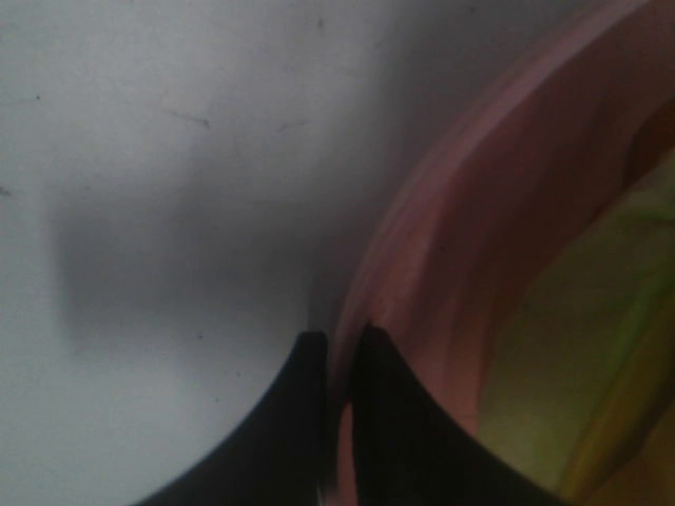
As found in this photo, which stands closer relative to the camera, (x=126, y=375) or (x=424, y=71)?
(x=424, y=71)

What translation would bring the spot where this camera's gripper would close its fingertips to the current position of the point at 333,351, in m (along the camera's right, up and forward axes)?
(-0.001, 0.003, 0.004)

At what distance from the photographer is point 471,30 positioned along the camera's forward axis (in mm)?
105

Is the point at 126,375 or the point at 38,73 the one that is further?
the point at 126,375

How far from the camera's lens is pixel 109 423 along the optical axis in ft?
0.447

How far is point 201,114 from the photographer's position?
0.106 m

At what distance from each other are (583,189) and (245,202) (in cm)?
7.3

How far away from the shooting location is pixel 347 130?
110 millimetres

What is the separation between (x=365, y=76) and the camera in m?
0.106

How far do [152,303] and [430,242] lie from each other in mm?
66

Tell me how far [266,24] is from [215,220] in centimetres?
4.2

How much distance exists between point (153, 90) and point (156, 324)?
0.179ft

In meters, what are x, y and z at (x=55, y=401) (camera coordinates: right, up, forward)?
(-0.070, -0.042, 0.132)

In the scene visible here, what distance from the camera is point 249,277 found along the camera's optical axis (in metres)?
0.123

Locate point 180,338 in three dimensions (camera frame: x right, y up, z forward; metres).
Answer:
(-0.038, -0.026, 0.128)

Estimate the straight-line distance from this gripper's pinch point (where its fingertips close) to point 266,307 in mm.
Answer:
22

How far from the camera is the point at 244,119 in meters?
0.107

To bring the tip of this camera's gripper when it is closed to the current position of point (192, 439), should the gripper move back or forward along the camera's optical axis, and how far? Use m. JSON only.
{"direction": "forward", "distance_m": 0.020}

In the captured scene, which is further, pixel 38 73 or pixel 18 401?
pixel 18 401

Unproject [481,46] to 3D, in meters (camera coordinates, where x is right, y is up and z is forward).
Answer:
(0.029, 0.037, 0.106)

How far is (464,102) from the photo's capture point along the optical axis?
0.110 metres

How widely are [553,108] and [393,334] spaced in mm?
60

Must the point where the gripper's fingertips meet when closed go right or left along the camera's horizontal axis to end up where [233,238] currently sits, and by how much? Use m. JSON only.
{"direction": "left", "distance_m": 0.023}

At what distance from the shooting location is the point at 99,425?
136 mm
